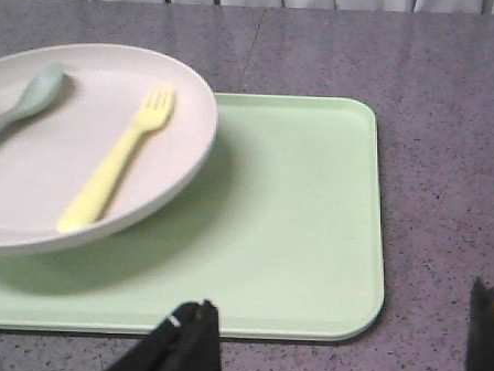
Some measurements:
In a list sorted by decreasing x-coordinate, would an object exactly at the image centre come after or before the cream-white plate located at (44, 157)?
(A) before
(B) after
(A) before
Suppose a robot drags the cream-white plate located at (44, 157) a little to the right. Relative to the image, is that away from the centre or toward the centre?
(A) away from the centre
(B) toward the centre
(B) toward the centre
